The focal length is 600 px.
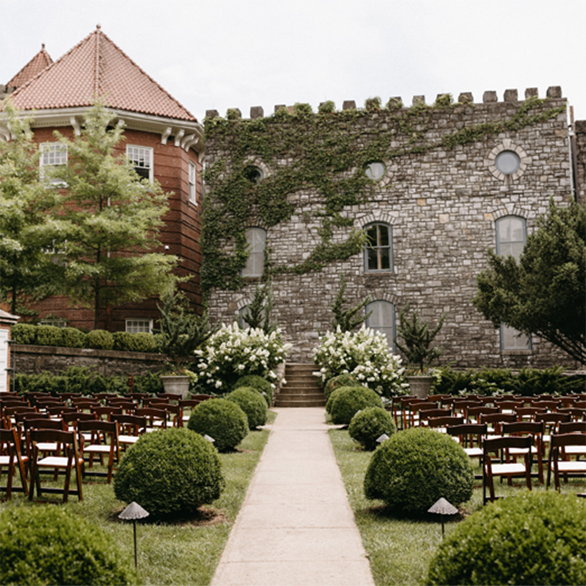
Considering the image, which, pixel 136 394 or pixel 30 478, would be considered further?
pixel 136 394

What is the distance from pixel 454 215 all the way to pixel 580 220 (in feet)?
22.1

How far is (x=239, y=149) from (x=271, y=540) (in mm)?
21804

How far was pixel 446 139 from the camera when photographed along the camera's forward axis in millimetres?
24562

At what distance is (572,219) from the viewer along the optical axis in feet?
59.1

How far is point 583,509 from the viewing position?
10.5 ft

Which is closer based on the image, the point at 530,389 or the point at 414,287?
the point at 530,389

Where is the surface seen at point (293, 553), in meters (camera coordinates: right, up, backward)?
(0.01, -2.30, -5.32)

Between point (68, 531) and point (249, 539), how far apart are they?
118 inches

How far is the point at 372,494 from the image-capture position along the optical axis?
6.62 metres

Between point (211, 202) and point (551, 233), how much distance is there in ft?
45.2

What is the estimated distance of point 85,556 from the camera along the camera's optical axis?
9.93 feet

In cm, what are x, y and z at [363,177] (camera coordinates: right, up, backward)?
(291, 477, -2495)

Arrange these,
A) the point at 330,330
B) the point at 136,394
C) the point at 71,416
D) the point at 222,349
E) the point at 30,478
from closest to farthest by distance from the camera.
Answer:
the point at 30,478 < the point at 71,416 < the point at 136,394 < the point at 222,349 < the point at 330,330

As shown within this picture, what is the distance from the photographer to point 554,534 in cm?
303

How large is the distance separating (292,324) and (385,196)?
6.52 m

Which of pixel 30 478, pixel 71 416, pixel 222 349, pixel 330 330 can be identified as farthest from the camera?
pixel 330 330

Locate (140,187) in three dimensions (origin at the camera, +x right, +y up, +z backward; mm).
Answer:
(-5578, 3859, -22000)

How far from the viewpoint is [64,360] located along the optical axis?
63.3 feet

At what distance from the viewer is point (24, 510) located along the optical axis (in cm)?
323

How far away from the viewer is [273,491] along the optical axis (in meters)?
7.81

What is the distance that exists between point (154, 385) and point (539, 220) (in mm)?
13298

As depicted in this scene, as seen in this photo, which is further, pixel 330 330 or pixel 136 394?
pixel 330 330
